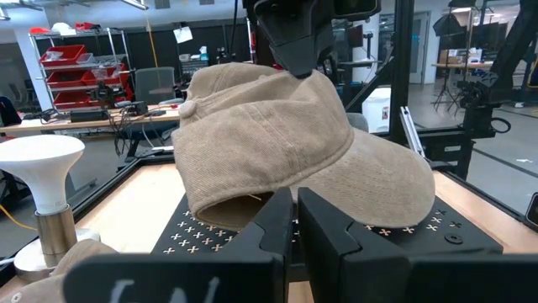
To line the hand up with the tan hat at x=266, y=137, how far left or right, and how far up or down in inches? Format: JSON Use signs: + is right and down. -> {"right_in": -0.5, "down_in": -0.3}
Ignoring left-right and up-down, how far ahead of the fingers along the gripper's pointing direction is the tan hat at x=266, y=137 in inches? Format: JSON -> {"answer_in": 2.6}
